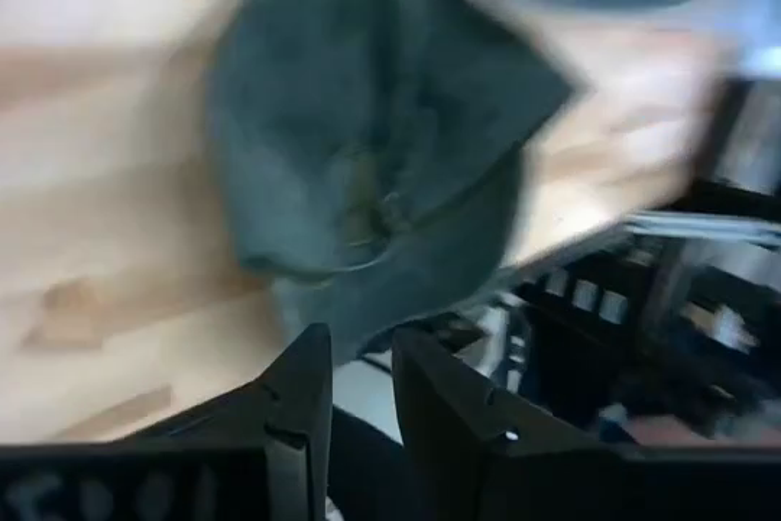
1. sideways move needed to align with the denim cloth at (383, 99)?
Right by 2.2 cm.
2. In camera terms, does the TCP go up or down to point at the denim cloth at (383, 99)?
Up.
